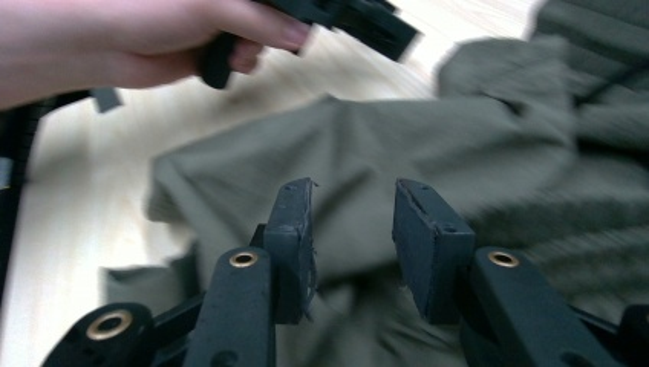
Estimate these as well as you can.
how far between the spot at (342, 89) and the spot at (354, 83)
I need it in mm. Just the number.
12
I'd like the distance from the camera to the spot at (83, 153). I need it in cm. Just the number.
26.1
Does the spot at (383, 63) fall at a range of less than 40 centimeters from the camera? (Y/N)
Y
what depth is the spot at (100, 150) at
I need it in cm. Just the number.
26.1
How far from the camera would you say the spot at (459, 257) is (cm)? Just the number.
7.4
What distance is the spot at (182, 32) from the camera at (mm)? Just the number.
194
